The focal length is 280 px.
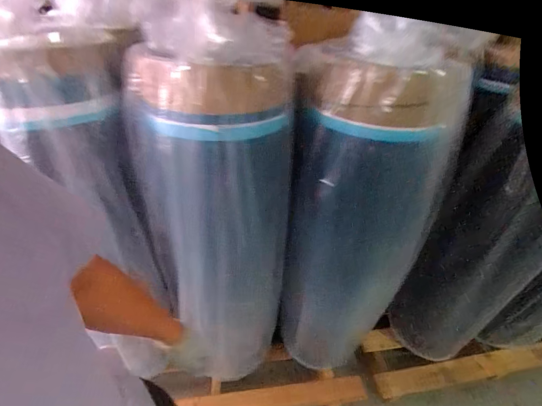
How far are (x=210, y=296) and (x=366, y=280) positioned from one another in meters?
0.53

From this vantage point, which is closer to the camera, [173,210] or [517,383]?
[173,210]

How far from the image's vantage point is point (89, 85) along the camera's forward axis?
52.3 centimetres

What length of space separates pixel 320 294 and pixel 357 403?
20.66 inches

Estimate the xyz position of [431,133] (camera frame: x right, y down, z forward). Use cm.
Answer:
(34.4, -15.1, 60.3)

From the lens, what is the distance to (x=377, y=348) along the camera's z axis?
1318mm

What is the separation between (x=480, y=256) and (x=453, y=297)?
0.22 meters

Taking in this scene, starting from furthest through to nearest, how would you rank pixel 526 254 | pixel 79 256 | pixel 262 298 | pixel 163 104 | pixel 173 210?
pixel 526 254 → pixel 262 298 → pixel 173 210 → pixel 163 104 → pixel 79 256

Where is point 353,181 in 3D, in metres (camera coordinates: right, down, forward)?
(0.206, -0.053, 0.702)

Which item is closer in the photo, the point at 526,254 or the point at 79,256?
the point at 79,256

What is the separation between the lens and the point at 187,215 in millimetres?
678

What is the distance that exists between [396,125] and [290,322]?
2.768 ft

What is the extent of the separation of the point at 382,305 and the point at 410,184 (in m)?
0.53

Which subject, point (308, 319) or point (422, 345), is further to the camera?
point (422, 345)

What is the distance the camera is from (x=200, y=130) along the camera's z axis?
533mm

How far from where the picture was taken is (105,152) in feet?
1.92

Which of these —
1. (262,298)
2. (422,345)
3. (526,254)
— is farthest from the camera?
(422,345)

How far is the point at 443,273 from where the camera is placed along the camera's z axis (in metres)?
1.15

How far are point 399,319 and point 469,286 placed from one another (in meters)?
0.33

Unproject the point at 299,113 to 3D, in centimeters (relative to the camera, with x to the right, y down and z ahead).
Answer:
(6.1, -19.3, 60.4)

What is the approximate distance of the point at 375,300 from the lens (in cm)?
101.3

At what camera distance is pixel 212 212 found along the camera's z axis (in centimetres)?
67.1

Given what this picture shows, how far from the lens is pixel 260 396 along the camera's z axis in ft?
3.51
